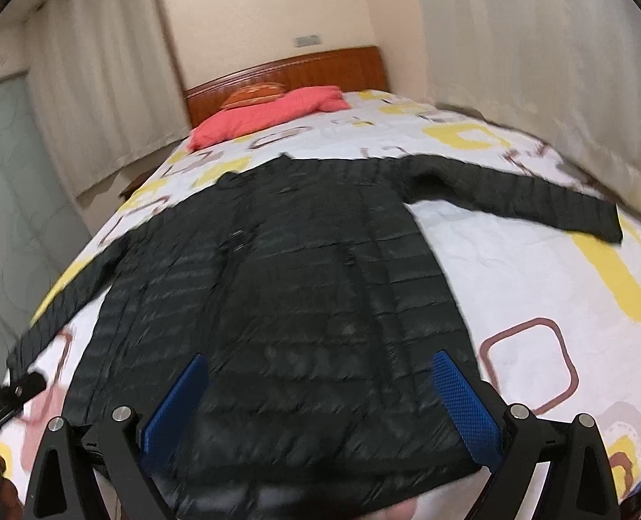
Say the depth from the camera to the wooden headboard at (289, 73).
Around 1511 mm.
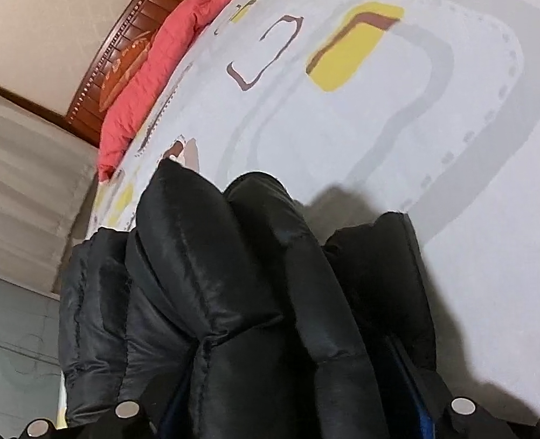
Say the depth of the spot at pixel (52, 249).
Around 1864 mm.
